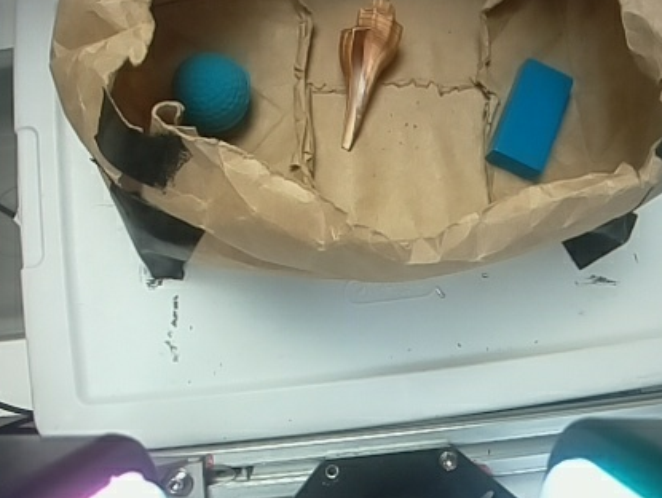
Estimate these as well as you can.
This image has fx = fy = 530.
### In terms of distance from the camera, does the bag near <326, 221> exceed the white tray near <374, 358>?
No

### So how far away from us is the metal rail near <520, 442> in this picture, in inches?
11.1 in

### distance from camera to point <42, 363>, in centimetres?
29.0 cm

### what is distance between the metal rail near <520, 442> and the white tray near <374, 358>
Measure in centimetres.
9.4 cm

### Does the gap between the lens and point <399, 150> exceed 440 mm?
No

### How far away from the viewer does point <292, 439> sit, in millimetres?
283 mm

